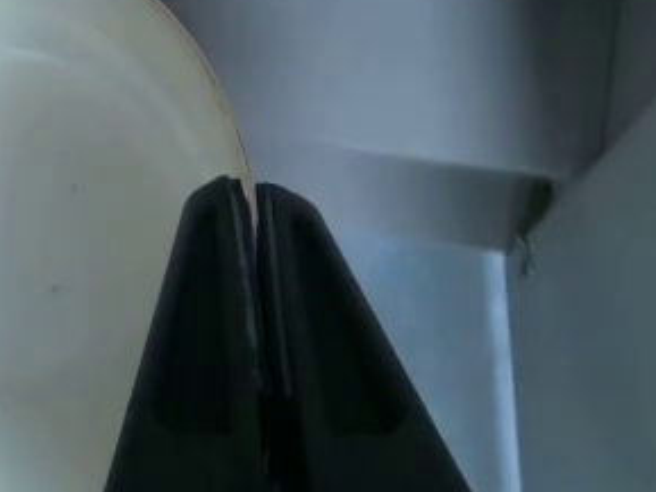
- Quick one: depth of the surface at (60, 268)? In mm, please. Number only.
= 183
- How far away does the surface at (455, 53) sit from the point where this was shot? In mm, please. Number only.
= 568
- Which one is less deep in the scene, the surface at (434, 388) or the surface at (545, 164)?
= surface at (545, 164)
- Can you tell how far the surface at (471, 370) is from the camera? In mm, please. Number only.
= 961
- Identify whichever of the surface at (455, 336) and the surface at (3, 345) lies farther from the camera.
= surface at (455, 336)
